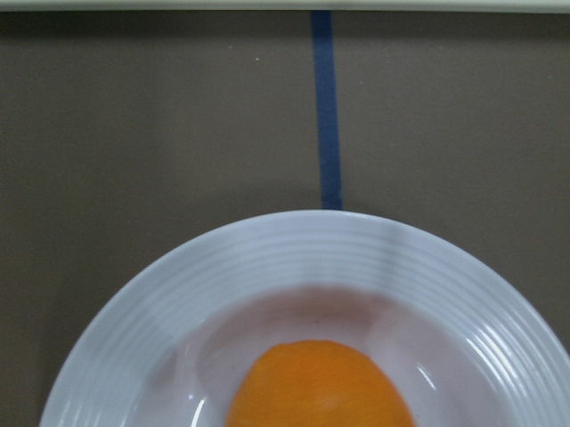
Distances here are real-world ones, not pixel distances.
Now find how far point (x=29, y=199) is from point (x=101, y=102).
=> 0.057 meters.
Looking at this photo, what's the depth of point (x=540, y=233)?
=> 0.196 meters.
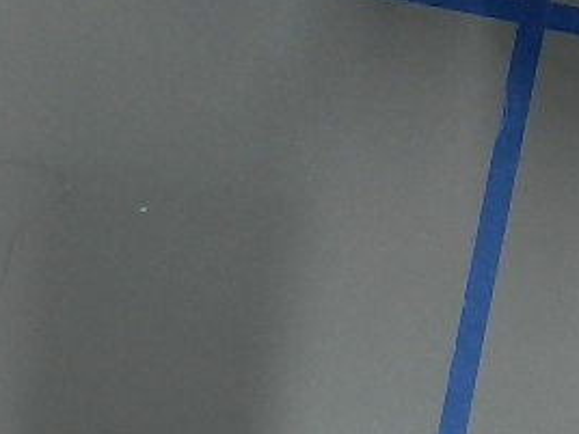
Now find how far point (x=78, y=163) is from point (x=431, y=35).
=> 0.135 meters.
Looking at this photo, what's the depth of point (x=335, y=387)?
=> 0.362 meters.
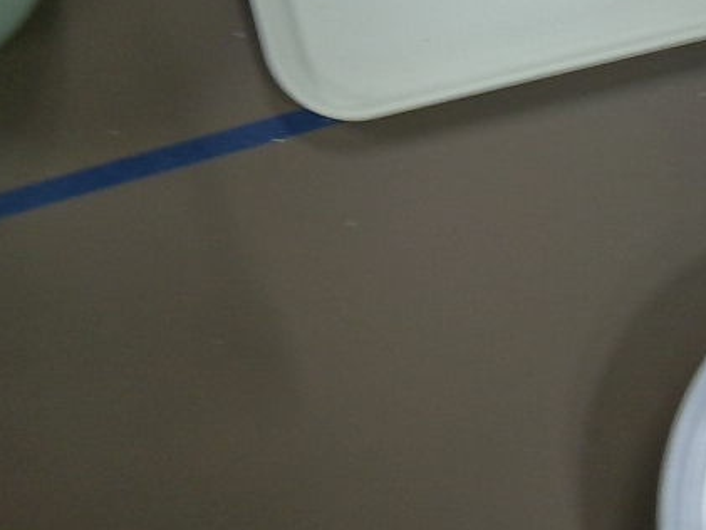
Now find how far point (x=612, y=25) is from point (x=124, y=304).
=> 0.231 meters.
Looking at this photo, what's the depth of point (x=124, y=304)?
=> 0.324 meters.
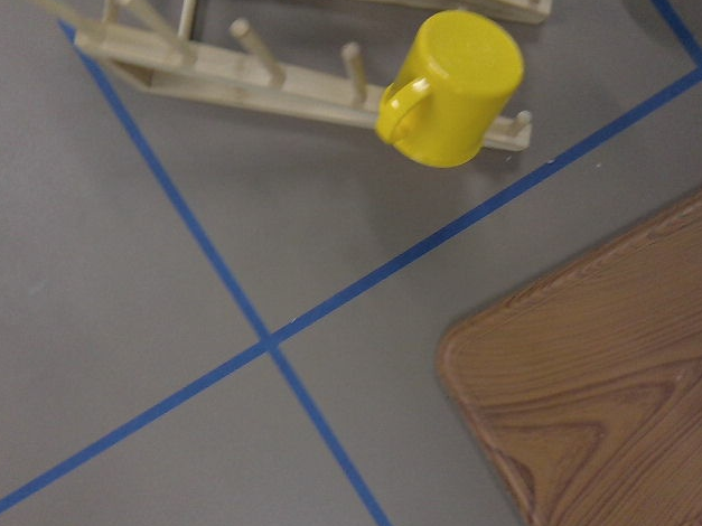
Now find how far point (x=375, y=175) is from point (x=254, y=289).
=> 0.133 meters.
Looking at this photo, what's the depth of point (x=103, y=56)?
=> 0.339 meters.
